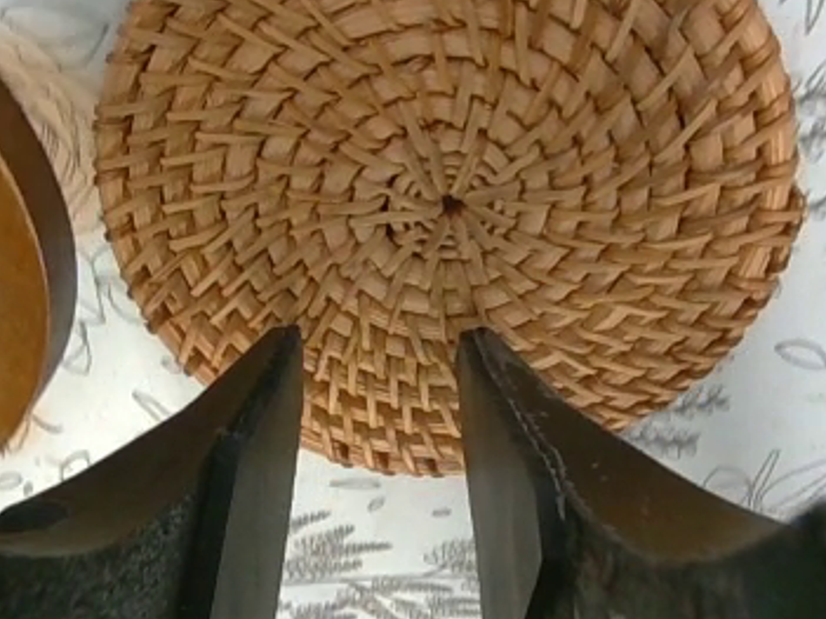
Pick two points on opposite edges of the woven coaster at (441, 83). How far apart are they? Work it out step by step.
True size ~ 10.0 cm
Edges: (108, 230), (779, 60)
Apparent size = sqrt((779 - 108)**2 + (230 - 60)**2) = 692 px
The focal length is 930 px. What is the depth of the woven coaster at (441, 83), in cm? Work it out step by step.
Distance = focal length * true size / apparent size = 930 * 10.0 / 692 = 13.4 cm
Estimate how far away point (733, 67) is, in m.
0.125
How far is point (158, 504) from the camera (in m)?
0.077
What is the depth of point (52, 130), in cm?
14.5
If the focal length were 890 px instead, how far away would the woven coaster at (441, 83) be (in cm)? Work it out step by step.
Distance = focal length * true size / apparent size = 890 * 10.0 / 692 = 12.9 cm
